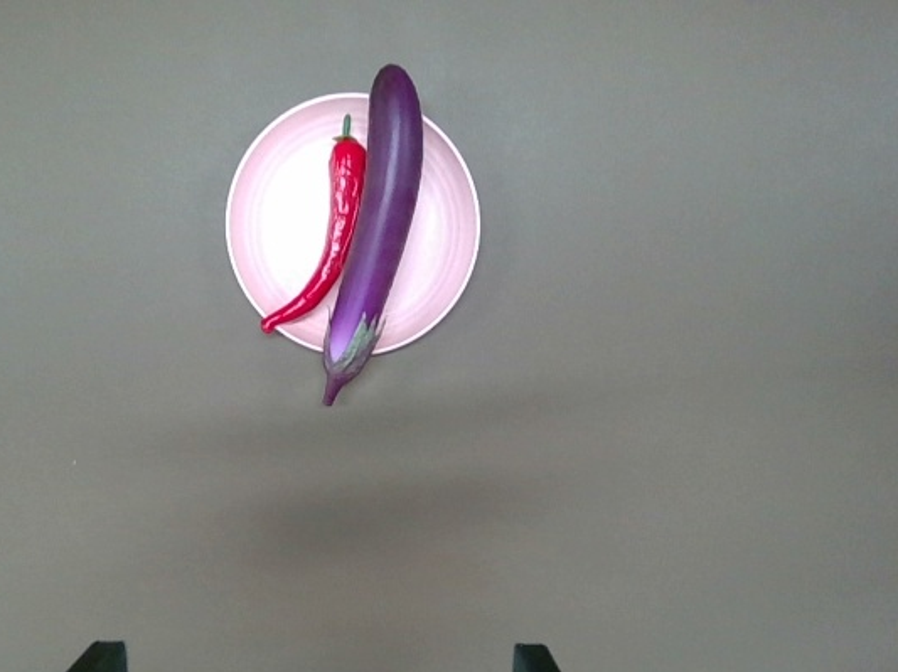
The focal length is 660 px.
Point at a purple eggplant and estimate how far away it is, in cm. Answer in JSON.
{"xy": [395, 127], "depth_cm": 44.3}
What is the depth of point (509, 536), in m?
0.578
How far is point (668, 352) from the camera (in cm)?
54.3
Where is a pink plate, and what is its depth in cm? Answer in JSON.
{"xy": [278, 197], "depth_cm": 51.6}
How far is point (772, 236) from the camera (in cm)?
52.3
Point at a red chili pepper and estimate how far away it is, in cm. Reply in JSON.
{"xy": [349, 155], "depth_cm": 48.6}
